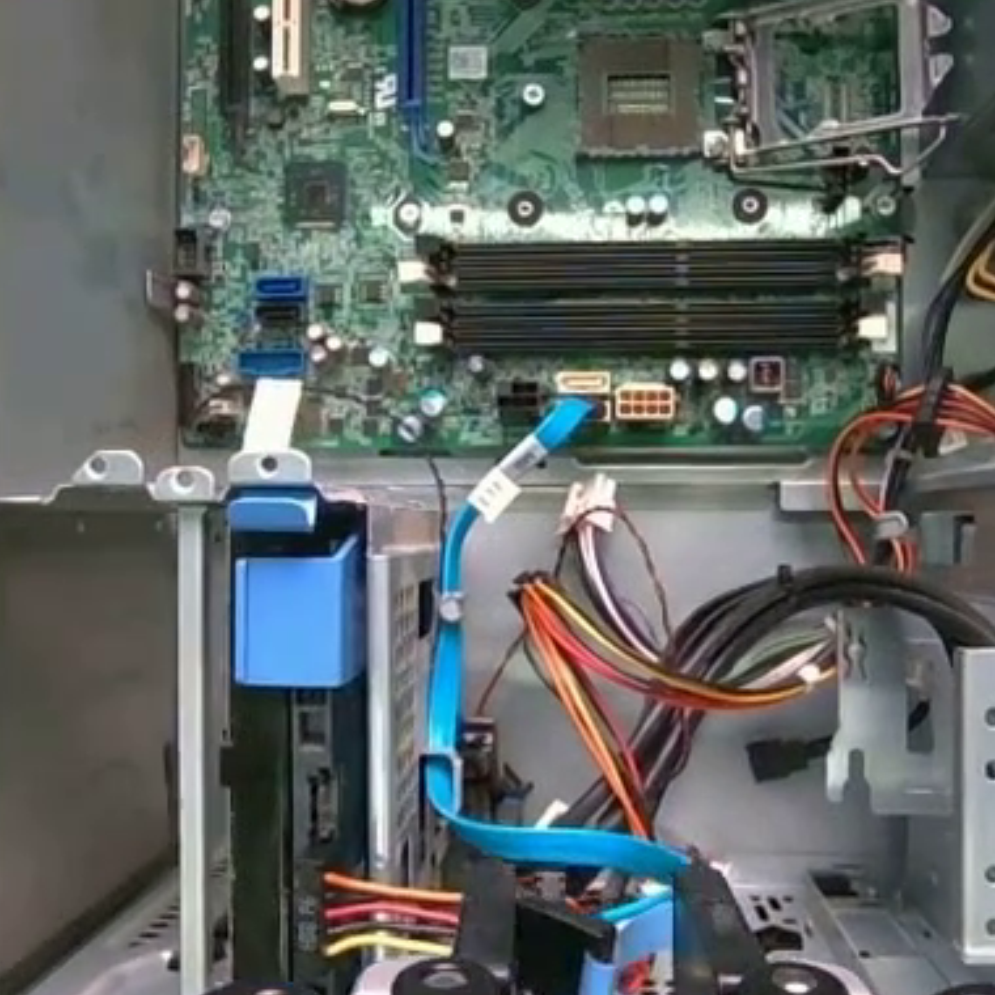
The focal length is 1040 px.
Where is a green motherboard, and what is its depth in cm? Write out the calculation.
Location: (498, 106)
Edge pixels: (181, 162), (891, 162)
Span in pixels = 891 - 181 = 710 px
Real span ≈ 23.3 cm
Distance from the camera = focal length · real span / span in pixels = 1040 · 23.3 / 710 = 34.1 cm
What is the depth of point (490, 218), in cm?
34.8
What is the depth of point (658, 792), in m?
0.298
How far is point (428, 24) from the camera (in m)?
0.350
